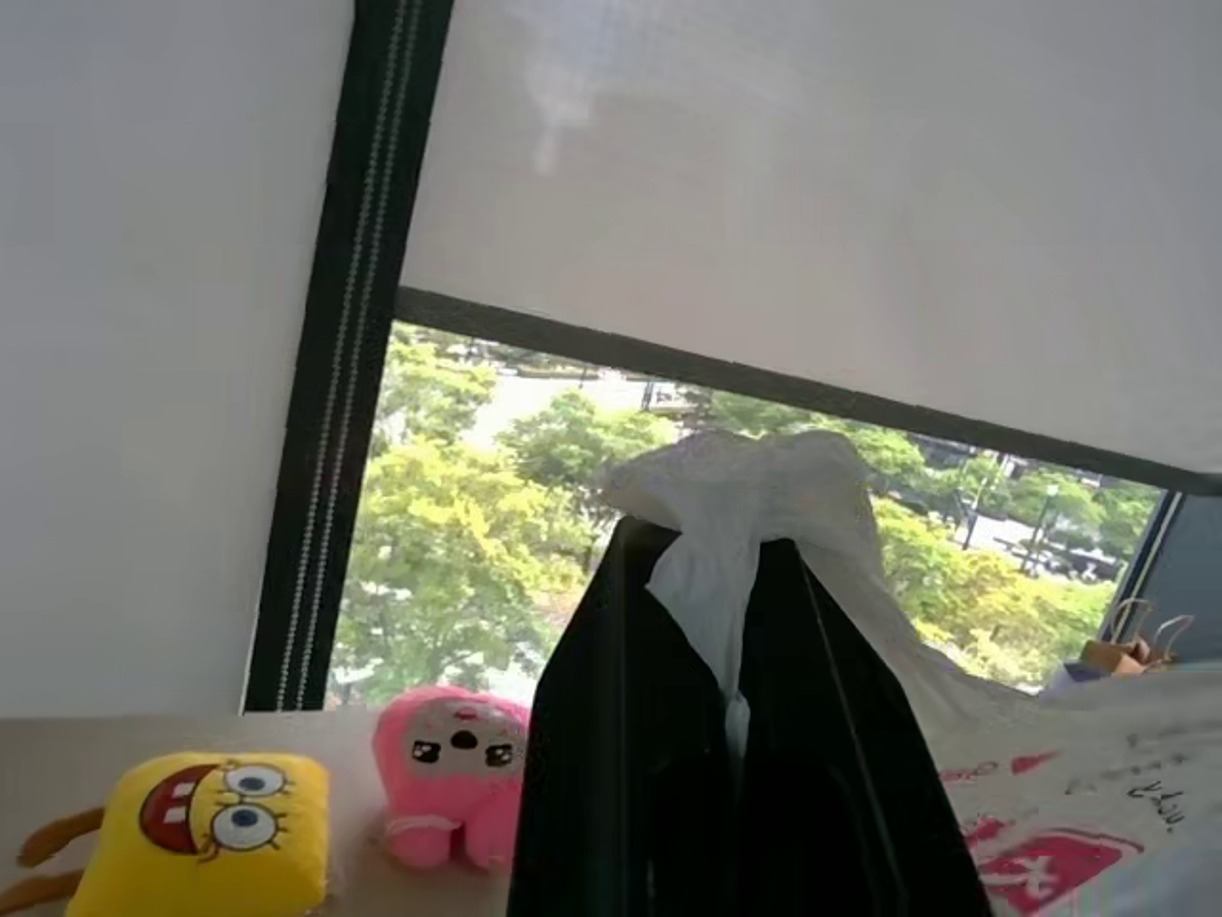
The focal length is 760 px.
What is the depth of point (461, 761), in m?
0.401
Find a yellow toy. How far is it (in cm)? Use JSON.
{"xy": [199, 831], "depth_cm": 32.3}
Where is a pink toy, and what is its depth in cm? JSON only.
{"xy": [457, 772], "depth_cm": 39.7}
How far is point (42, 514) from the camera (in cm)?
59.3
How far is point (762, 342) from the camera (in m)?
0.799
